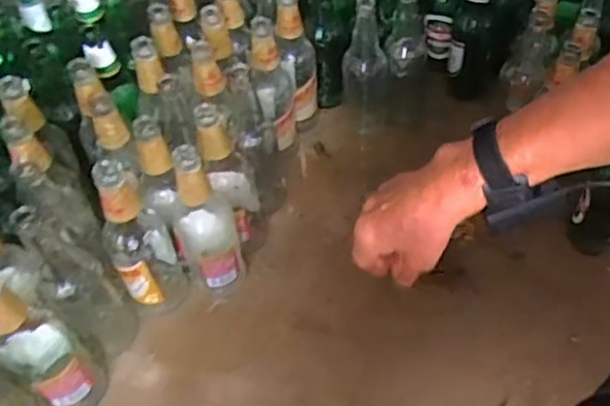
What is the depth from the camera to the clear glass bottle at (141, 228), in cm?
74.5
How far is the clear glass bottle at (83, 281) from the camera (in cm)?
70.2
